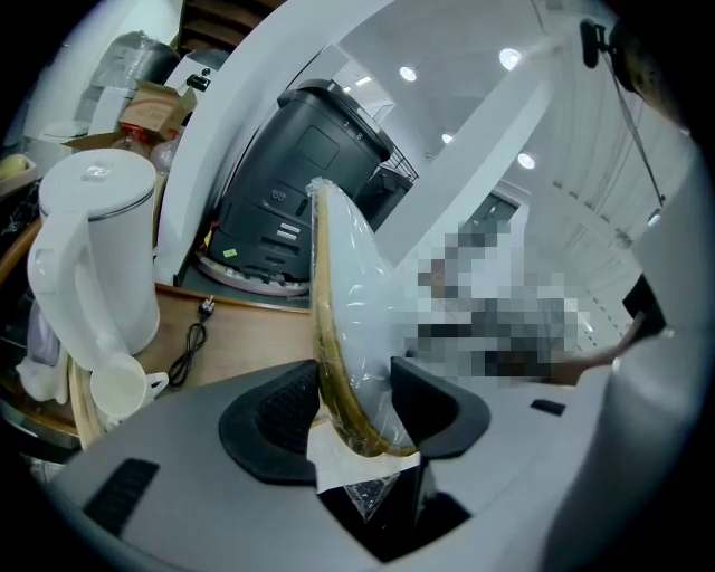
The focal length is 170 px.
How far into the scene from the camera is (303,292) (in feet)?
3.303

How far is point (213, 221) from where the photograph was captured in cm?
61.4

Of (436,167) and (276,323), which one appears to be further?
(436,167)

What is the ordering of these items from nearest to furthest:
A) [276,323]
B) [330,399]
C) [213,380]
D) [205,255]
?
1. [330,399]
2. [213,380]
3. [276,323]
4. [205,255]

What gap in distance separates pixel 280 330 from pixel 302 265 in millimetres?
579

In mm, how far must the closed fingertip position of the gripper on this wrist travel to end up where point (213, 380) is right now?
290

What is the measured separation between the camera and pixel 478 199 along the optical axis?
24.38 inches

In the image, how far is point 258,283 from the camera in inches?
30.71

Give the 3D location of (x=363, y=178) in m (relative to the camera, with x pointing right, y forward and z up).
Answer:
(0.038, 0.756, 0.514)

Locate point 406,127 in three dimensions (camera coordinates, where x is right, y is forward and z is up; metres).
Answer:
(1.544, 3.991, 4.751)

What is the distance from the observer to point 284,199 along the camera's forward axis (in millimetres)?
624

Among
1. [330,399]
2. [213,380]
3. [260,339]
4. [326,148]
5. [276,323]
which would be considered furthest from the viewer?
[326,148]

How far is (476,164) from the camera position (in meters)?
0.515

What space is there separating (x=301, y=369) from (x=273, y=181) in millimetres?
714

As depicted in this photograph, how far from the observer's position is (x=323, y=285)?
10.3cm

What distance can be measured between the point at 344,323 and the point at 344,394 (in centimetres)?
4.2

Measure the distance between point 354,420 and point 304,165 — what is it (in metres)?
0.756

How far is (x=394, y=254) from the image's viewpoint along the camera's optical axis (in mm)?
726

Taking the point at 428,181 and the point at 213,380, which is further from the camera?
the point at 428,181

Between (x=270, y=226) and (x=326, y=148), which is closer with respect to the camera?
(x=326, y=148)

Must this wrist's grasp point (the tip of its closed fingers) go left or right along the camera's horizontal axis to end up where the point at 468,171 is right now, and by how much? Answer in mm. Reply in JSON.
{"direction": "right", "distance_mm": 452}

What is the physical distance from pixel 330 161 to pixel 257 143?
12.10 inches

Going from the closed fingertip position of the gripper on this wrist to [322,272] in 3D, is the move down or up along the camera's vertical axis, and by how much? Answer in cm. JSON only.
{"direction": "up", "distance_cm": 6.0}

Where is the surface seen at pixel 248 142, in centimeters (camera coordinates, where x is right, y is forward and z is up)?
(-87.0, 98.9, 113.3)

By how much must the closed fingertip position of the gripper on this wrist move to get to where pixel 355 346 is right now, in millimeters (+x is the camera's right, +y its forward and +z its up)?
(-8, -12, 14)

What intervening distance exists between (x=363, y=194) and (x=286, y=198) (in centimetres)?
63.8

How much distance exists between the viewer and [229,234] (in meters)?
0.612
